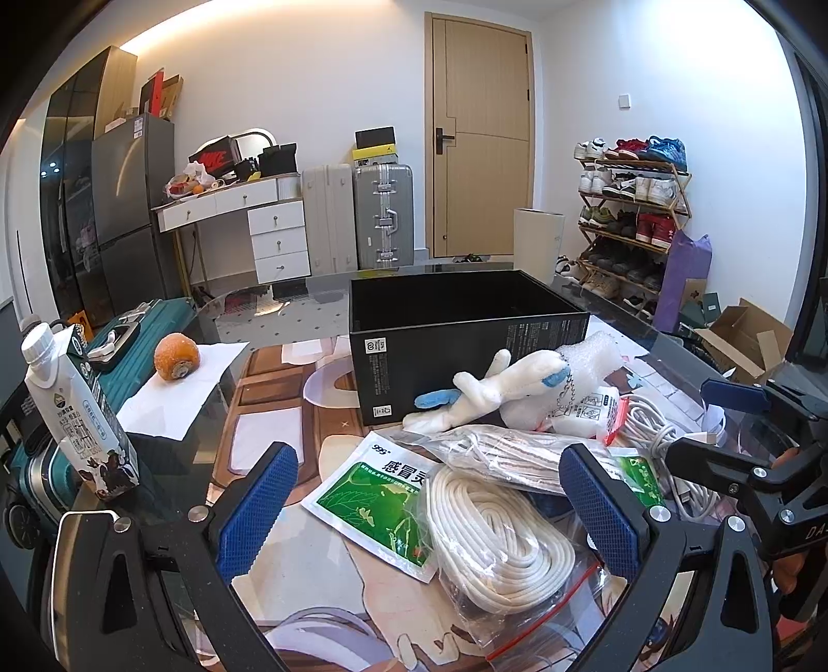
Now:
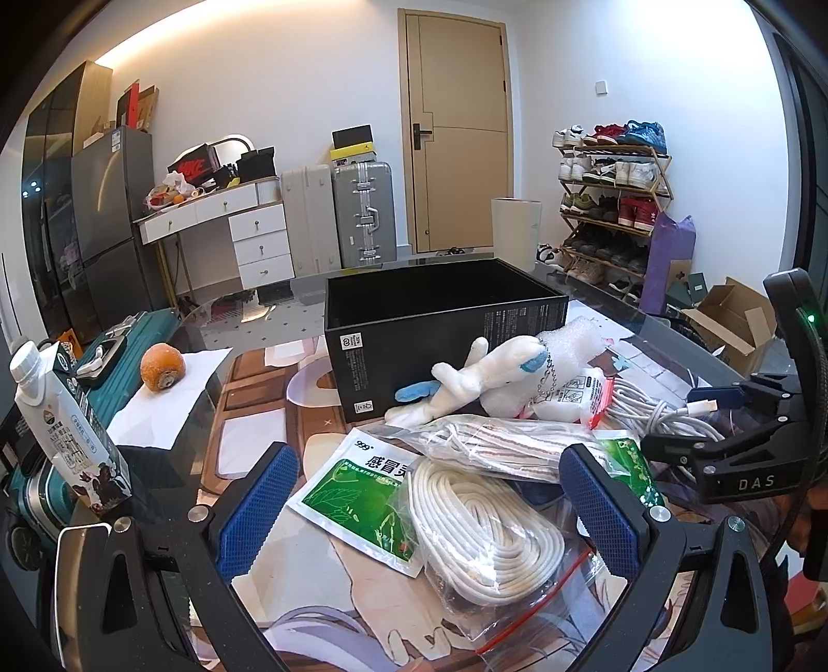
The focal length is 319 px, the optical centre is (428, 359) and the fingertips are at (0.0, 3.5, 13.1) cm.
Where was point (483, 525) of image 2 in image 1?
[498, 534]
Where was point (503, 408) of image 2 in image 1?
[522, 420]
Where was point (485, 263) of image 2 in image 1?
[507, 275]
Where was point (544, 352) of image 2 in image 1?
[566, 368]
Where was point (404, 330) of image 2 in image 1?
[429, 338]
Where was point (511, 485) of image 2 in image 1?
[527, 496]
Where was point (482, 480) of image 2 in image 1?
[499, 490]
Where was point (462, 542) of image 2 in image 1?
[477, 550]
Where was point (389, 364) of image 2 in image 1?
[411, 370]
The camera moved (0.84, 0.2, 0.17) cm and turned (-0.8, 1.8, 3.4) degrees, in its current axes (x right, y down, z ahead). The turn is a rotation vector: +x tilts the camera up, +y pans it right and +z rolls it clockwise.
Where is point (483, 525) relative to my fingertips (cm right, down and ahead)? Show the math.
Match in image 1: (498, 534)
Lens distortion: too large to triangulate
Depth by eye ≈ 13.2 cm
Right of the camera ≈ 2.5 cm
Down from the camera ≈ 7.7 cm
Offset = (right, down, depth) - fingertips = (2.5, 7.7, 13.2) - (0.0, 3.5, 13.1) = (2.5, 4.2, 0.1) cm
Would closing now pinch that exact spot? no
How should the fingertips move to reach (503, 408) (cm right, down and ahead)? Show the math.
Match in image 1: (522, 420)
Lens distortion: too large to triangulate
Depth by eye ≈ 19.9 cm
Right of the camera = (x - centre x) × depth / focal length = (503 - 428) × 19.9 / 319 = 4.7 cm
Down from the camera = (y - centre y) × depth / focal length = (408 - 359) × 19.9 / 319 = 3.1 cm
Offset = (right, down, depth) - fingertips = (4.7, 3.1, 19.9) - (0.0, 3.5, 13.1) = (4.7, -0.4, 6.8) cm
Would closing now pinch that exact spot? no
